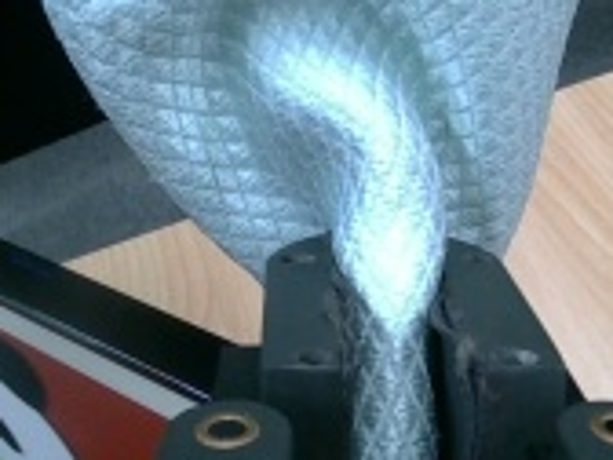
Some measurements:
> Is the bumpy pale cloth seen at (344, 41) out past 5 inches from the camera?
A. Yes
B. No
B.
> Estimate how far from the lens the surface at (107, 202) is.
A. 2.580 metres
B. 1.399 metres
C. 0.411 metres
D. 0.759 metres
B.
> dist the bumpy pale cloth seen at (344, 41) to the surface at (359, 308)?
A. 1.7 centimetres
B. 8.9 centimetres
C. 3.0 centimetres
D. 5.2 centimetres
C.
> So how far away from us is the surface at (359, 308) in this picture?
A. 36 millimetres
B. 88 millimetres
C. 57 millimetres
B.
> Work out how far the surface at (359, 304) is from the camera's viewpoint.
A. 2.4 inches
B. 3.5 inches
B.
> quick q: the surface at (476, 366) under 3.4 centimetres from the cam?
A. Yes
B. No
B.
